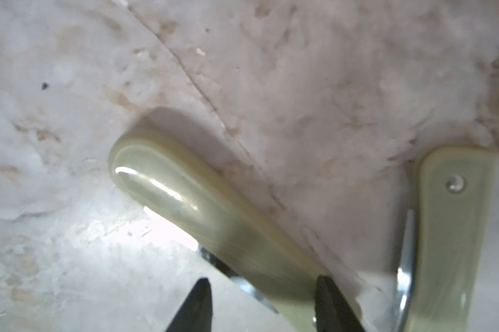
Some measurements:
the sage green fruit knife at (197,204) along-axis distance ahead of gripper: 1.1 cm
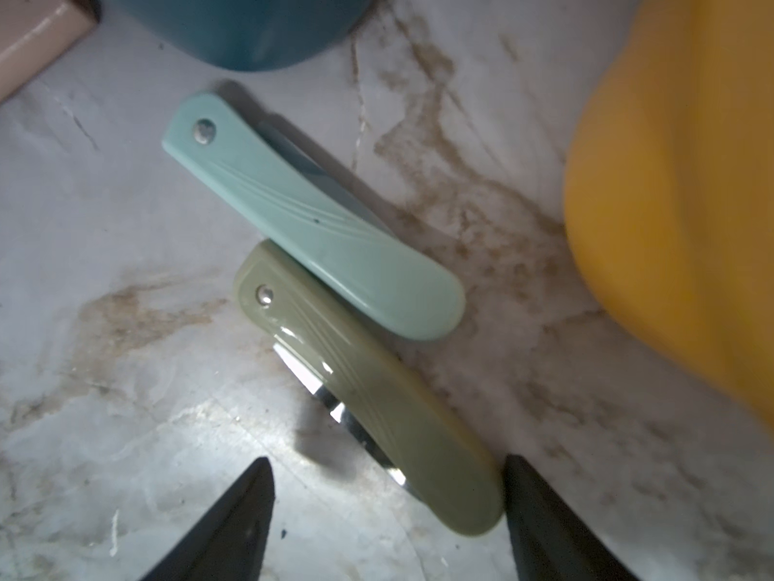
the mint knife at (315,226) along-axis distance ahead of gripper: 2.5 cm
